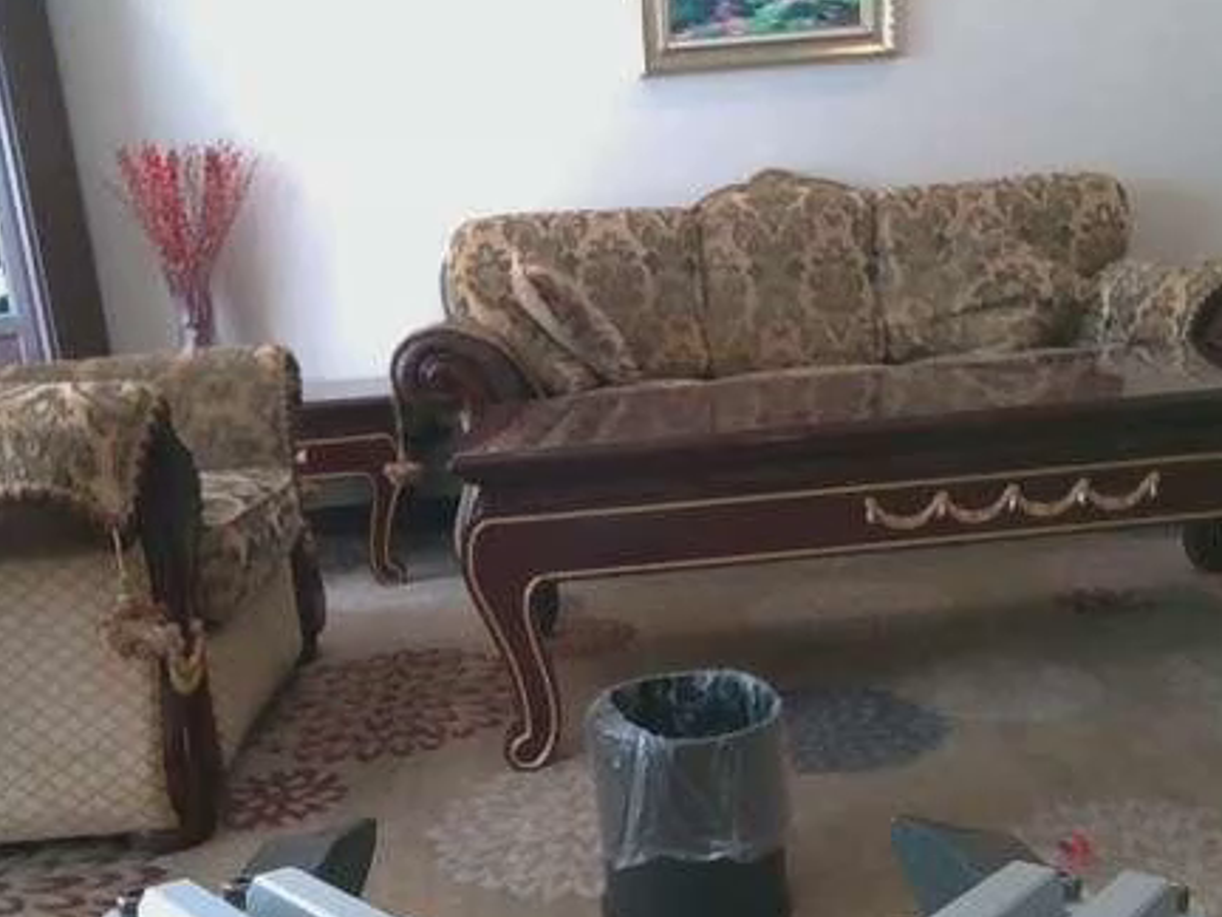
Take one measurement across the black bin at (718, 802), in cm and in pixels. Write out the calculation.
Physical size ≈ 20.5 cm
Edges: (600, 811), (787, 798)
Size in the image = √((787 − 600)² + (811 − 798)²) = 187 px
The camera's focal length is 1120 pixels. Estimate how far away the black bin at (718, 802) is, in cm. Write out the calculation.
Distance from the camera = focal length × physical size / size in the image = 1120 × 20.5 / 187 = 122.8 cm
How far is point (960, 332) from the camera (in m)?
3.172
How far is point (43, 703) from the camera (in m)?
1.493
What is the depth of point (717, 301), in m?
3.317
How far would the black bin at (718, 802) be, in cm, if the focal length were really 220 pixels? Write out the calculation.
Distance from the camera = focal length × physical size / size in the image = 220 × 20.5 / 187 = 24.1 cm
